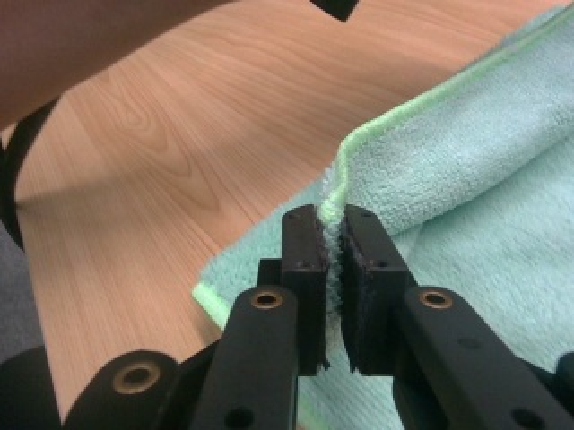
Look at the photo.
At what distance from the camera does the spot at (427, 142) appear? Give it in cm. 13.6 cm
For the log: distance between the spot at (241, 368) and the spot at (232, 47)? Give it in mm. 338 mm
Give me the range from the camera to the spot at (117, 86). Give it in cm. 34.9 cm
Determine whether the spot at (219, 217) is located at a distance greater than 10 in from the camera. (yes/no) No
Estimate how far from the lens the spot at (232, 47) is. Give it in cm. 34.3 cm
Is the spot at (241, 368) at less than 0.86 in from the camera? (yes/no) No
